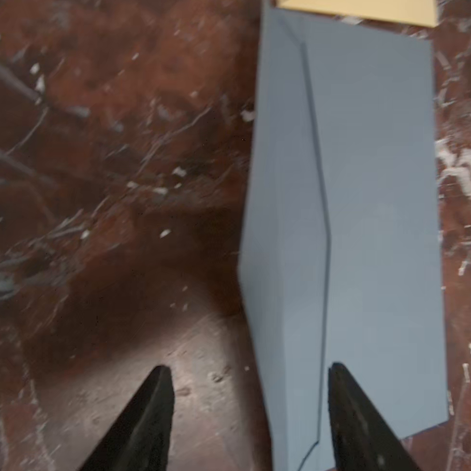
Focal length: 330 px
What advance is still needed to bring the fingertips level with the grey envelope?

~7.8 centimetres.

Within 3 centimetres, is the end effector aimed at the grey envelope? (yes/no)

No.

